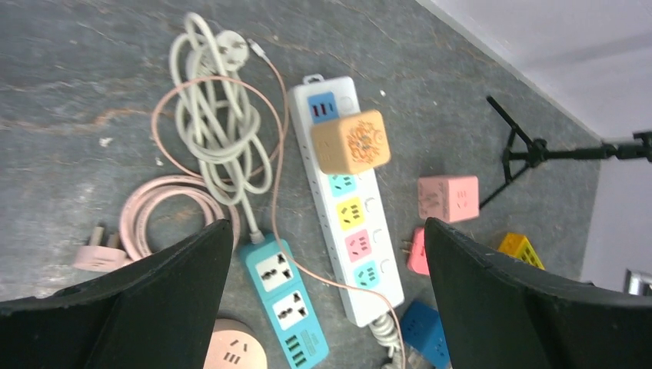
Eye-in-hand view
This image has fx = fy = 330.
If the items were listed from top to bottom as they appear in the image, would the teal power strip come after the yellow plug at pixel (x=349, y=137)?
yes
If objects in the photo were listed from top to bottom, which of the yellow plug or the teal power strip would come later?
the teal power strip
